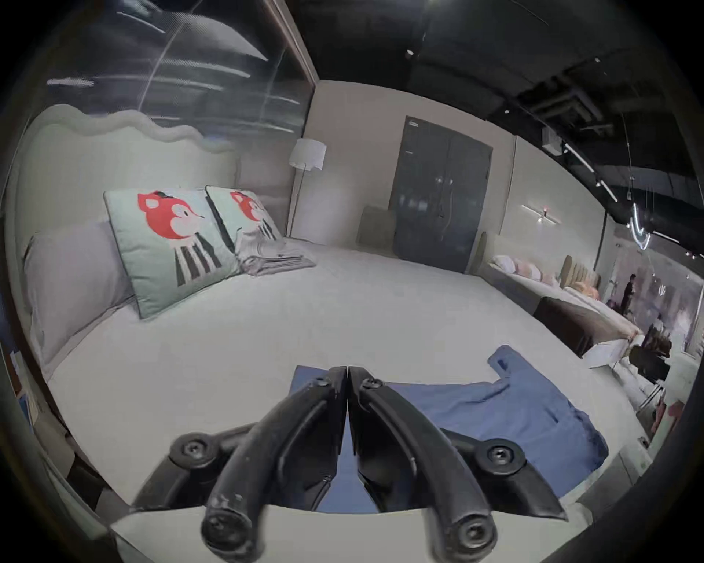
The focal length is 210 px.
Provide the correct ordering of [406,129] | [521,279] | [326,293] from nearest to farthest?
1. [326,293]
2. [521,279]
3. [406,129]

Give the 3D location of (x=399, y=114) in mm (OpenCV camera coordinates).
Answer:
(662, -2360, 2296)

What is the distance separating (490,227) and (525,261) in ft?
2.742

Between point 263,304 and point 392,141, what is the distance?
2887mm

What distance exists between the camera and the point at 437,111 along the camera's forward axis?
221.7cm

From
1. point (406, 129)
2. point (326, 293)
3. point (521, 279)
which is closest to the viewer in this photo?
point (326, 293)

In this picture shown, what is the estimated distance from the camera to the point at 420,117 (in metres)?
2.283

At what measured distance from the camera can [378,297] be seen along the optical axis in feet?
2.392

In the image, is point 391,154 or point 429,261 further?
point 429,261

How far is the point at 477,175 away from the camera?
250.2 cm

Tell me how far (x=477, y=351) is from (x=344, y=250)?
100.3 cm

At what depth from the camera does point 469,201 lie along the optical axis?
2647mm

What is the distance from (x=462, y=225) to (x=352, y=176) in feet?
5.750

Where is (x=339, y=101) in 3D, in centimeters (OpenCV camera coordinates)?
(-18.3, -258.3, 226.7)

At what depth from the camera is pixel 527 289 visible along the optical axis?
68.27 inches

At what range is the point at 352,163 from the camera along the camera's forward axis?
2.580 m

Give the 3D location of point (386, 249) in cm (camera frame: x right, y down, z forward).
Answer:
(34.7, -33.0, 210.2)

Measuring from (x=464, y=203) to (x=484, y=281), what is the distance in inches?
74.21

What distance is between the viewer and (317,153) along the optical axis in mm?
1908

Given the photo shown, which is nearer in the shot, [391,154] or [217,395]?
[217,395]

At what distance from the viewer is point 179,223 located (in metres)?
0.465

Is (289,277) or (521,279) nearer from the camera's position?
(289,277)

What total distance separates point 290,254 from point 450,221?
2636 mm
